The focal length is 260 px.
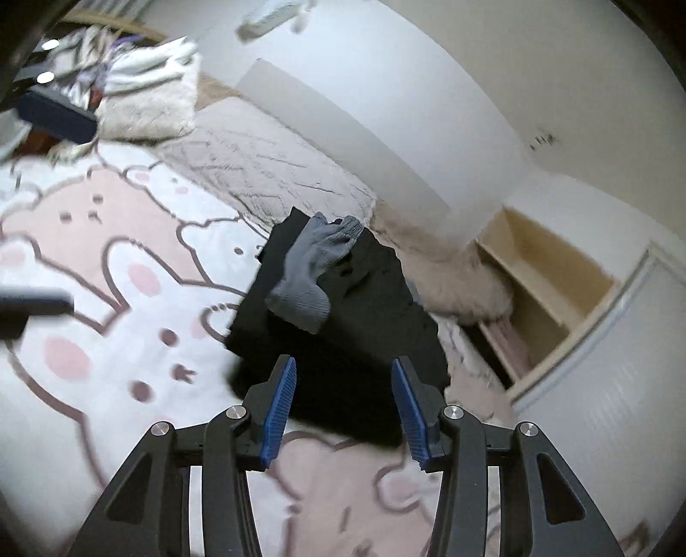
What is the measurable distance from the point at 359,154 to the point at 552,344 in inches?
43.90

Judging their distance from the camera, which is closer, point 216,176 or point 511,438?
point 511,438

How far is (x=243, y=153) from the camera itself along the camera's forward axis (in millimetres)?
610

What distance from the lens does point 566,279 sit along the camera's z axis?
2.843 ft

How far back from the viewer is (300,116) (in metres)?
0.828

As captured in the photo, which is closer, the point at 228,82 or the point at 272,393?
the point at 272,393

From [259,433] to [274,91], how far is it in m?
1.095

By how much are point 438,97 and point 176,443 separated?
1.204 m

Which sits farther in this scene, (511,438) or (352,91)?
(352,91)

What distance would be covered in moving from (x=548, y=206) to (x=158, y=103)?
4.908ft

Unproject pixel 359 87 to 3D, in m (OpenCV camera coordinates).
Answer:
(0.052, -0.788, 0.782)

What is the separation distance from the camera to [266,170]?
2.072ft

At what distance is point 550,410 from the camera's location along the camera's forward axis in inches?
22.94

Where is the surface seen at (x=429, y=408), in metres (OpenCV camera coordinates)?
(0.027, 0.037, 0.077)

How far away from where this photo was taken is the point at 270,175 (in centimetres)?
63.0

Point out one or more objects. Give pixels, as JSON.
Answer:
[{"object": "cabinet", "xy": [549, 300]}]

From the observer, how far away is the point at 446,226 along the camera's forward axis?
1.114 m

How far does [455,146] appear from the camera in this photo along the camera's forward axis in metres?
0.926
